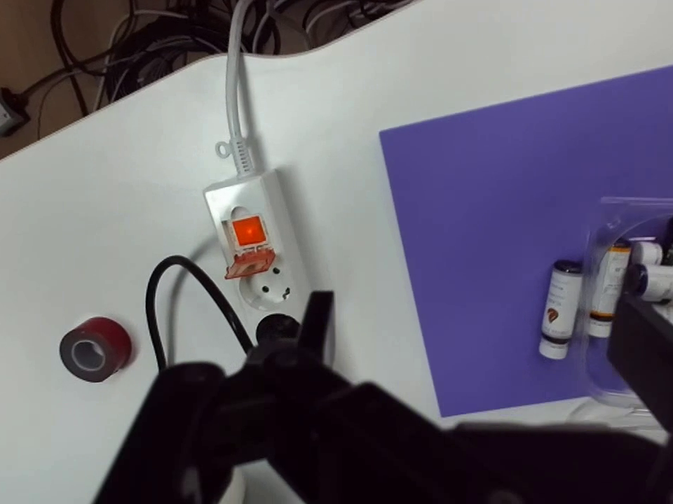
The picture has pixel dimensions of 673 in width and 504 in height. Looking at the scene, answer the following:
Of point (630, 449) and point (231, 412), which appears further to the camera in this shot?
point (231, 412)

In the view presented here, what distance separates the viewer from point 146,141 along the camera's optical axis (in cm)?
42.6

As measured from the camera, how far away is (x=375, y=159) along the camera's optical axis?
0.40 m

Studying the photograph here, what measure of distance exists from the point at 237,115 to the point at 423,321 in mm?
224

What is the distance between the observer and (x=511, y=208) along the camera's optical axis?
0.40 metres

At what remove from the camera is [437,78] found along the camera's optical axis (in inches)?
15.02

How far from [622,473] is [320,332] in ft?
0.24

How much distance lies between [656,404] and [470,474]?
86 millimetres

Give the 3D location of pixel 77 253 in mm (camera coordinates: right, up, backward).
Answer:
(-221, -1, -462)

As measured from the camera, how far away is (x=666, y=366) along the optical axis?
124 mm

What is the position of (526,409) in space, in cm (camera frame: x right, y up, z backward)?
(16.8, -14.0, -44.4)

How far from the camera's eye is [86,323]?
47.2 centimetres

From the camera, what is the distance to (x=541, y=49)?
1.196ft

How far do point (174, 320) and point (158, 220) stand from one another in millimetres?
91

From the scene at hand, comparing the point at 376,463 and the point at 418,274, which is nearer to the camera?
the point at 376,463

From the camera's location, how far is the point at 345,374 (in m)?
0.46

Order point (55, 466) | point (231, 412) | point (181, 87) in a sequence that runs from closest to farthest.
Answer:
point (231, 412), point (181, 87), point (55, 466)

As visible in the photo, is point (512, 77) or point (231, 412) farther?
point (512, 77)

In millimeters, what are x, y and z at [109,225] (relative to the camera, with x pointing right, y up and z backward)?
(-189, 22, -450)

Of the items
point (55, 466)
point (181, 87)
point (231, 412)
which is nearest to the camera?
point (231, 412)

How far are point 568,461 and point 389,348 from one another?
36.3 cm

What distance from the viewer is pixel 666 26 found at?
0.35 m

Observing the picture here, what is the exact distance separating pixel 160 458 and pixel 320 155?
34.0 centimetres
